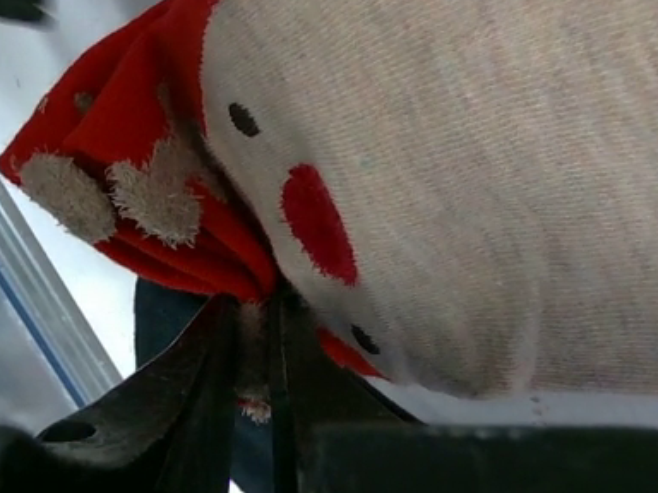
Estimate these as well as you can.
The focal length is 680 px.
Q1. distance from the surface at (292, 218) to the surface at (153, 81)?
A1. 1.4 inches

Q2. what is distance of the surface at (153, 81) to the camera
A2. 4.7 inches

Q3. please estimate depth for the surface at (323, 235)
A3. 4.3 inches

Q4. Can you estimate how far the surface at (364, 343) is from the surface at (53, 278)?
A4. 8.3 inches

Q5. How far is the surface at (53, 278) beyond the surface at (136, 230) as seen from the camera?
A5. 6.6 inches

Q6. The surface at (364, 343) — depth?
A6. 4.7 inches

